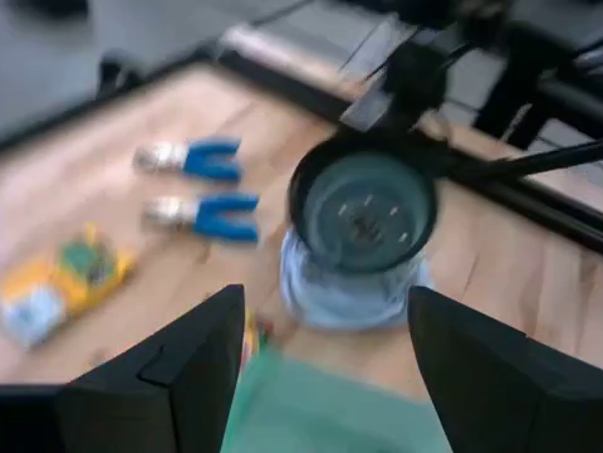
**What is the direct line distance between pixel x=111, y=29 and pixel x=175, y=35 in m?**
Roughly 0.37 meters

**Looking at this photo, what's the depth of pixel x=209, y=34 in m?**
Roughly 2.64 meters

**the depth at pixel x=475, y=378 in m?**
Roughly 0.08 meters

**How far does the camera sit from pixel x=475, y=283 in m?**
Roughly 0.50 meters

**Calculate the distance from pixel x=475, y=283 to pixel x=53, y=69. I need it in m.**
Roughly 2.29 meters

